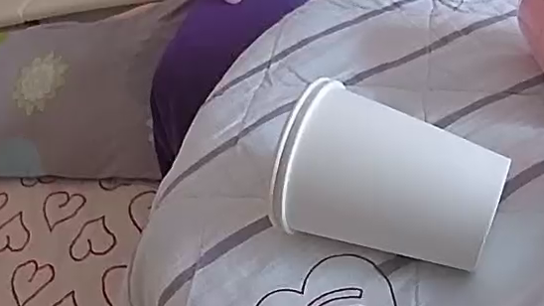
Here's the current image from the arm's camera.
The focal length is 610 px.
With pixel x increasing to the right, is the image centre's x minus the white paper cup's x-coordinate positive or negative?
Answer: negative
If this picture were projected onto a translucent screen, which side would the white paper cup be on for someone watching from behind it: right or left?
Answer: left
